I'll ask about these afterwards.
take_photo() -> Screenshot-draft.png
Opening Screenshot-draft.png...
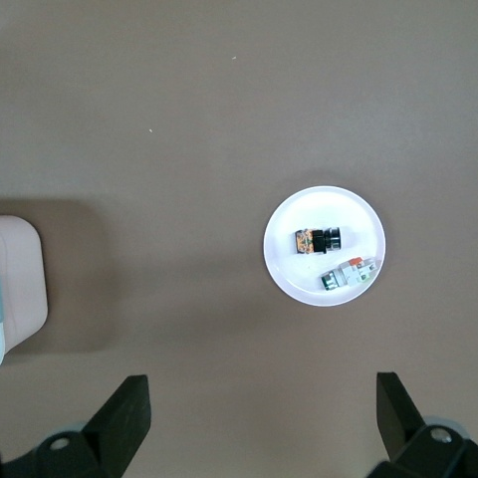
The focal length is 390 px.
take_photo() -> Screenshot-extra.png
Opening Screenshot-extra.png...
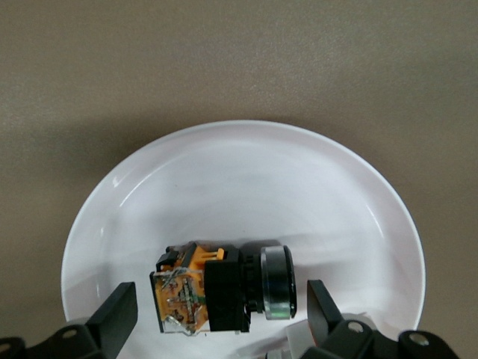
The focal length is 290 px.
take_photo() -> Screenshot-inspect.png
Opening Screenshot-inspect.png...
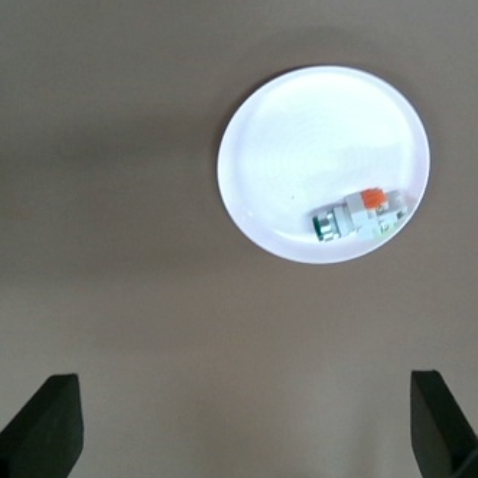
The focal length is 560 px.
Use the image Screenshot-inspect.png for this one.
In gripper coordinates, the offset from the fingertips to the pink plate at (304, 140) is 3.2cm right, 5.4cm up and 33.4cm forward.
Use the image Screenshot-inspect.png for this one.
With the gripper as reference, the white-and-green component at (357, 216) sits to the right.
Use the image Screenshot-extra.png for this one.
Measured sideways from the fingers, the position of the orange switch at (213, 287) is 0.2cm left.
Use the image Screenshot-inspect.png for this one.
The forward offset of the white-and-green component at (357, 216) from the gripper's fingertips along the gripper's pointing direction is 32.4cm.
